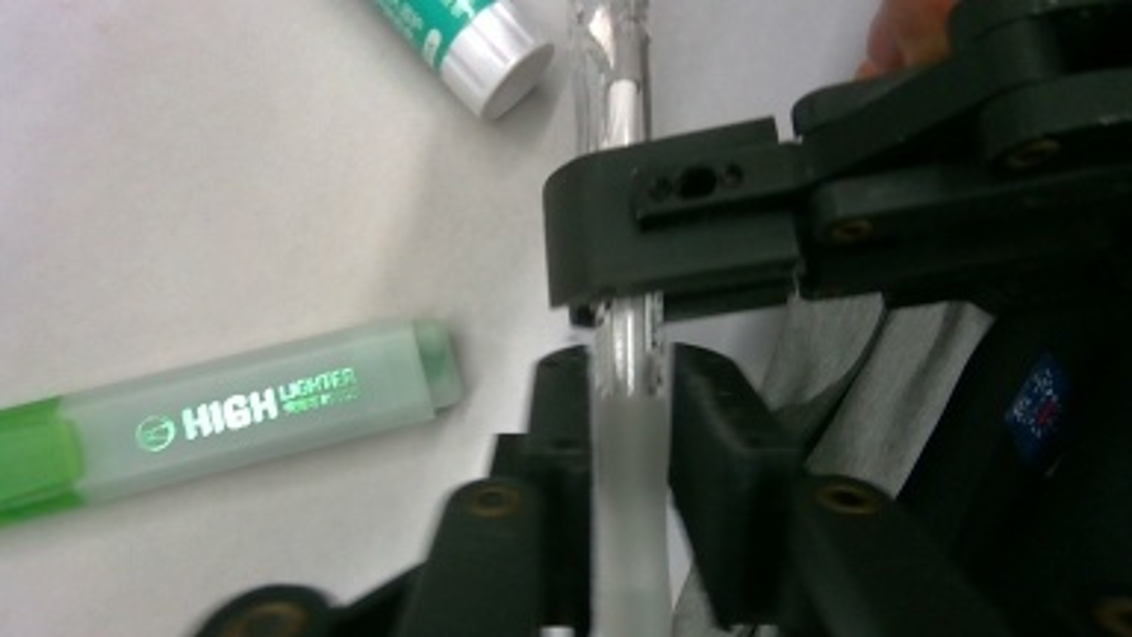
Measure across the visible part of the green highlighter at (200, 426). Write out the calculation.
True size ≈ 2.3 cm
Edges: (187, 369), (211, 473)
Size in pixels = √((211 − 187)² + (473 − 369)²) = 107 px
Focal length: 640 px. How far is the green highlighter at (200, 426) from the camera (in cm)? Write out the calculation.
Distance = focal length × true size / size in pixels = 640 × 2.3 / 107 = 13.8 cm
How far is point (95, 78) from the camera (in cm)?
14.9
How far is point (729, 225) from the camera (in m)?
0.081
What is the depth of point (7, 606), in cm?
13.7
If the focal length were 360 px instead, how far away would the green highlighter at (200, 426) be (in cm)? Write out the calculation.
Distance = focal length × true size / size in pixels = 360 × 2.3 / 107 = 7.7 cm
